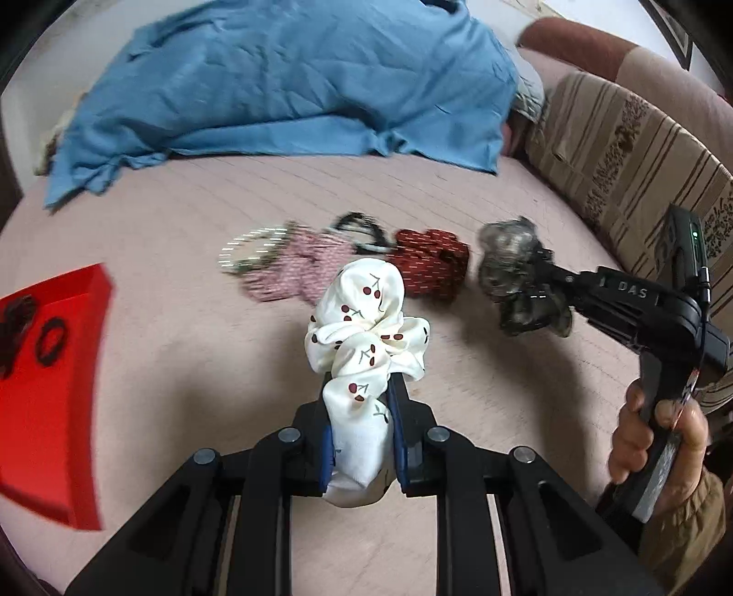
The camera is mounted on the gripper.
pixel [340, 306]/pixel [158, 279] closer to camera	Pixel [340, 306]
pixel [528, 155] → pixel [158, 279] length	80.7 cm
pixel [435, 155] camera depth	46.0 cm
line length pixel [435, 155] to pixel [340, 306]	47.0 cm
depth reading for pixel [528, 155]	56.4 cm
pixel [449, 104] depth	45.1 cm
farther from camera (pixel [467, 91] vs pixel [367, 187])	Pixel [467, 91]
